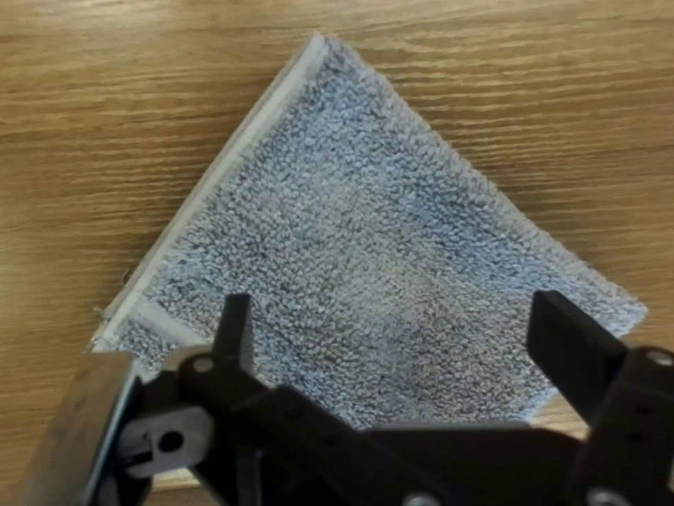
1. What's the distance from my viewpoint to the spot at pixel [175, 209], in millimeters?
219
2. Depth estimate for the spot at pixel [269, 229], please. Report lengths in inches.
8.4
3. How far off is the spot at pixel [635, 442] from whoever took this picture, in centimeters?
8.6
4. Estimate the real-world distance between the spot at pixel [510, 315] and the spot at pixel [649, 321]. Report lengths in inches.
2.7
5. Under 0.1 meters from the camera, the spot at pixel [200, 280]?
Nope.
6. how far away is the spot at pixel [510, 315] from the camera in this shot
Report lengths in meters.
0.229
